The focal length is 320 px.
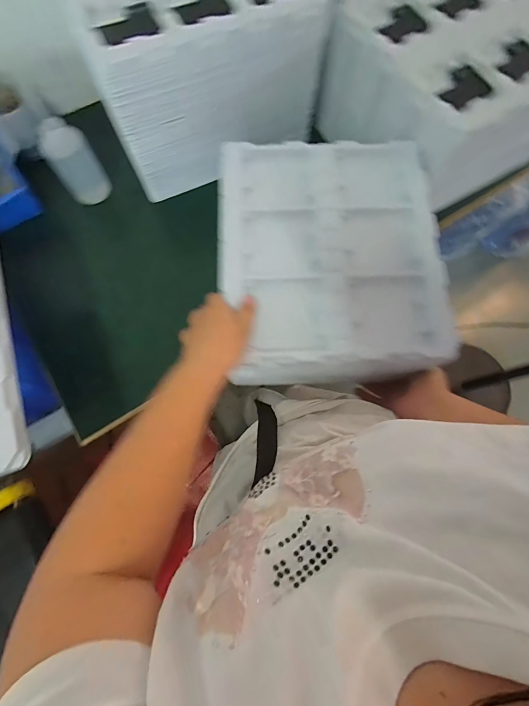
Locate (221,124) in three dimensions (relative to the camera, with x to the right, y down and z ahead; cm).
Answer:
(-6.9, -36.6, 51.4)

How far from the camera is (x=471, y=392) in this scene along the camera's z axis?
1.20 meters

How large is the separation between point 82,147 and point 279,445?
0.55m

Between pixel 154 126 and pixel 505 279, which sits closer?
pixel 154 126

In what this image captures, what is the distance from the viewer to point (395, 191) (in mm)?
424

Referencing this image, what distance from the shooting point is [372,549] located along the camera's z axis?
0.544ft

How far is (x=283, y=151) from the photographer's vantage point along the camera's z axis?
0.44 meters

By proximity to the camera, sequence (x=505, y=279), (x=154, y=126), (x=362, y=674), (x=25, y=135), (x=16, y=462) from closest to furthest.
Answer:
(x=362, y=674) → (x=16, y=462) → (x=154, y=126) → (x=25, y=135) → (x=505, y=279)

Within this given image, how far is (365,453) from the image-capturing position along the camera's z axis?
22.5 centimetres

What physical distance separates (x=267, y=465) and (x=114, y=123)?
0.51 meters

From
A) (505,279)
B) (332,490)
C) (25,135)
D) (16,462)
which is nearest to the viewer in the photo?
(332,490)

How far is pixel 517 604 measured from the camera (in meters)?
0.14

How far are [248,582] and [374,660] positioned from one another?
68 mm

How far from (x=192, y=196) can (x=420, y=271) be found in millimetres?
460

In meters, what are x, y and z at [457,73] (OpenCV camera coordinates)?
(0.262, -0.379, 0.434)

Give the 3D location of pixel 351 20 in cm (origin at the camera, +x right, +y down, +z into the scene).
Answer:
(11.9, -45.6, 43.9)

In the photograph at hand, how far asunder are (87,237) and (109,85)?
0.23 metres

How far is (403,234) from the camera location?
41.1cm

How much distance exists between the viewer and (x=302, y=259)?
41.0cm

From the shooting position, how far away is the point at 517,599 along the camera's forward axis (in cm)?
13.6

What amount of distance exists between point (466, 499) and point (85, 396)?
521 mm

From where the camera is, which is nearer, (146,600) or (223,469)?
(146,600)

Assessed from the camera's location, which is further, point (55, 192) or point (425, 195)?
point (55, 192)
